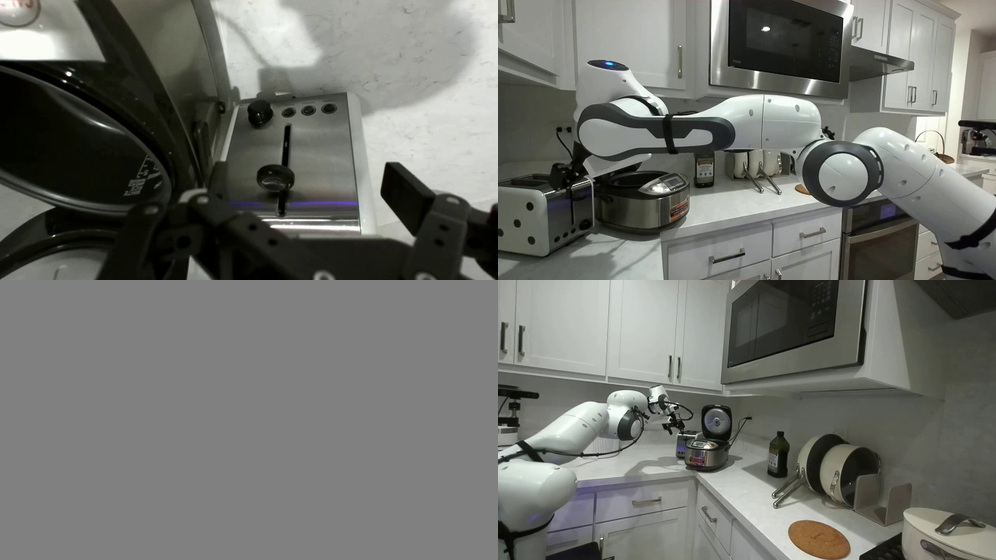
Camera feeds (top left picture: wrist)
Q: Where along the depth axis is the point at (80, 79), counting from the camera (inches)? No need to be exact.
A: I'd say 7 in.
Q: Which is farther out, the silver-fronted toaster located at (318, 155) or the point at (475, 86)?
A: The point at (475, 86).
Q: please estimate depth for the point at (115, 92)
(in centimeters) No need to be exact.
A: The camera is 19 cm from the point at (115, 92).
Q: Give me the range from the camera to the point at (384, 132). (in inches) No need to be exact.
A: It's roughly 16 in from the lens.
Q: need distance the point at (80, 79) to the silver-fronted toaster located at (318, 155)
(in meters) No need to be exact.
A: 0.21 m
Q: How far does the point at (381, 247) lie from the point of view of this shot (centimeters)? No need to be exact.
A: It's 9 cm away.
